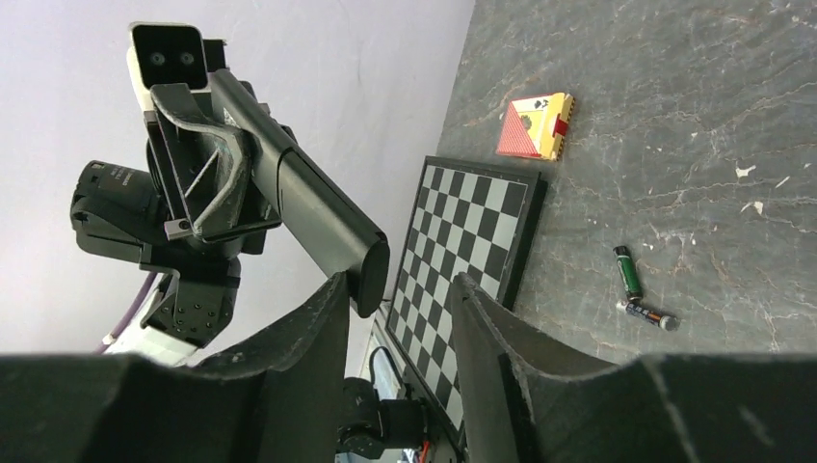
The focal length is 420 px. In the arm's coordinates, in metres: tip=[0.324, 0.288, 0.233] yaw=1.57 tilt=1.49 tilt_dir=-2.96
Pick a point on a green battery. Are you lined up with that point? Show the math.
Green battery: at (622, 253)
Where the gripper would land if lowered straight down: (402, 279)
Error right in the picture ≈ -0.067 m (as if seen from straight overhead; perspective puts the point's pixel right of the landing spot)
Error up in the picture ≈ 0.081 m
Picture right, in the arm's axes = (cos(yaw), sin(yaw)) = (cos(1.57), sin(1.57)) = (0.001, 1.000)
Picture up, in the arm's axes = (-sin(yaw), cos(yaw)) = (-1.000, 0.001)
Move = error right * picture right + error up * picture up = -0.067 * (0.001, 1.000) + 0.081 * (-1.000, 0.001) = (-0.081, -0.067) m
New position = tip + move = (0.324, 0.288) + (-0.081, -0.067) = (0.243, 0.221) m
Distance to move = sqrt((-0.081)^2 + (-0.067)^2) = 0.105 m
Lined up (within 0.02 m)? 0.105 >= 0.02, so no
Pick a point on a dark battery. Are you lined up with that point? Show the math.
Dark battery: at (665, 322)
Where the gripper would land if lowered straight down: (402, 279)
Error right in the picture ≈ -0.050 m (as if seen from straight overhead; perspective puts the point's pixel right of the landing spot)
Error up in the picture ≈ 0.022 m (as if seen from straight overhead; perspective puts the point's pixel below the landing spot)
Picture right, in the arm's axes = (cos(yaw), sin(yaw)) = (cos(1.57), sin(1.57)) = (0.001, 1.000)
Picture up, in the arm's axes = (-sin(yaw), cos(yaw)) = (-1.000, 0.001)
Move = error right * picture right + error up * picture up = -0.050 * (0.001, 1.000) + 0.022 * (-1.000, 0.001) = (-0.022, -0.050) m
New position = tip + move = (0.324, 0.288) + (-0.022, -0.050) = (0.302, 0.238) m
Distance to move = sqrt((-0.022)^2 + (-0.050)^2) = 0.055 m
Lined up (within 0.02 m)? 0.055 >= 0.02, so no
